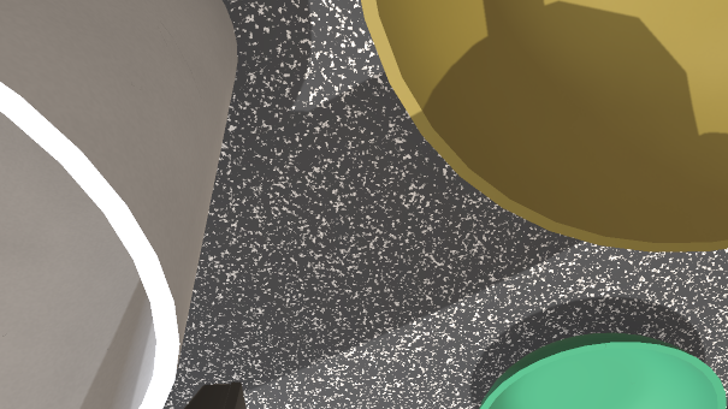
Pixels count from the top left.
Query: Advance the TCP 20 cm along its approach direction: would it remain short of the bowl at (608,377)? Yes or no?
Result: no
Query: which way to nudge the arm for the cup at (135,152), left or right
Answer in a sentence.
Result: Relative to the end effector, the cup at (135,152) falls on the left.
Query: What left-right shift would put the TCP in line with the bowl at (608,377)? Answer in a sentence.
Result: Lining my fingers up with the bowl at (608,377) takes a sideways move of 7.2 cm to the right.
Query: Relative to the gripper, is pixel (284,41) on the left? Yes or no?
Result: yes
